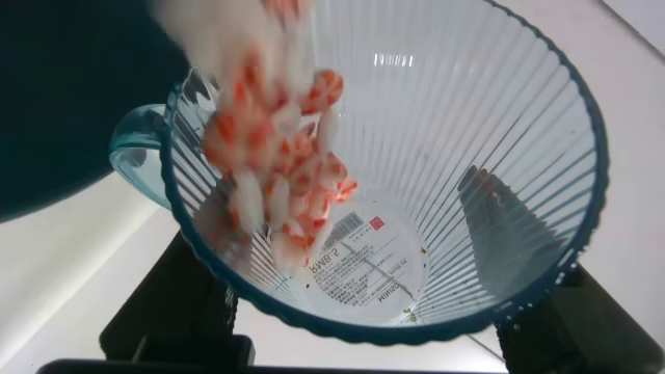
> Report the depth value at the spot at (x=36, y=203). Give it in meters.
0.110 m
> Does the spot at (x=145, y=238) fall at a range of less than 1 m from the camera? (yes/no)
Yes
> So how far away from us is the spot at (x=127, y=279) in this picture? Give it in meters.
0.462 m
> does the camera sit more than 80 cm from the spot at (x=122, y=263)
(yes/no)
No
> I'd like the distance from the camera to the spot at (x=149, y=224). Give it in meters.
0.492 m
